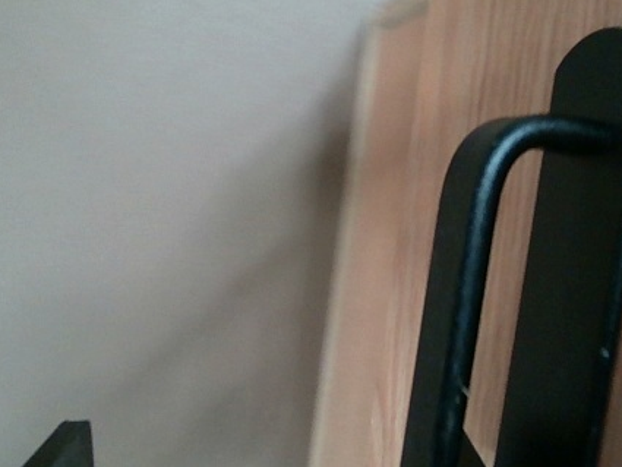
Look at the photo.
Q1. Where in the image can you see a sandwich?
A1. Not in frame

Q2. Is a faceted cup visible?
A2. No

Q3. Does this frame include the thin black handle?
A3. Yes

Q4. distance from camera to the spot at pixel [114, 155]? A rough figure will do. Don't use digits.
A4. Thirty-one centimetres

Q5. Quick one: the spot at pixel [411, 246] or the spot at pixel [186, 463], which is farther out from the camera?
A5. The spot at pixel [186, 463]

